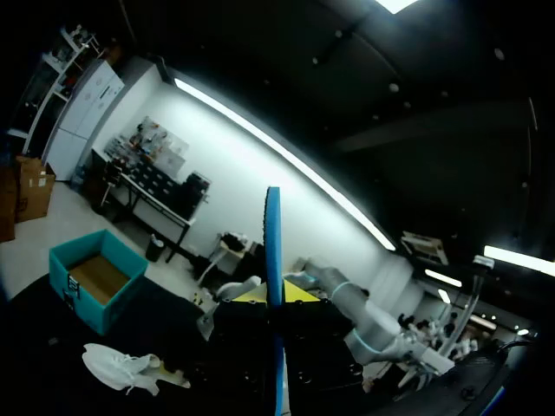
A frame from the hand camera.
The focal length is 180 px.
Question: Does the gap between the lens and pixel column 378, row 294 exceed 800 centimetres?
Answer: no

Question: dist pixel column 383, row 149 to pixel column 130, row 178? (in cm)
Answer: ~400 centimetres

Question: How far into the scene is pixel column 383, row 149, counting from the camera? (in cm)
Answer: ~244 centimetres

Question: What depth does the camera see pixel column 155, row 226 at? (in cm)
Answer: ~270 centimetres

Question: Please report the distance between the lens and pixel column 208, row 219. (in cm)
Answer: ~294 centimetres

Question: Can you tell how far pixel column 212, row 283 is from the camera? (in cm)
Answer: ~267 centimetres

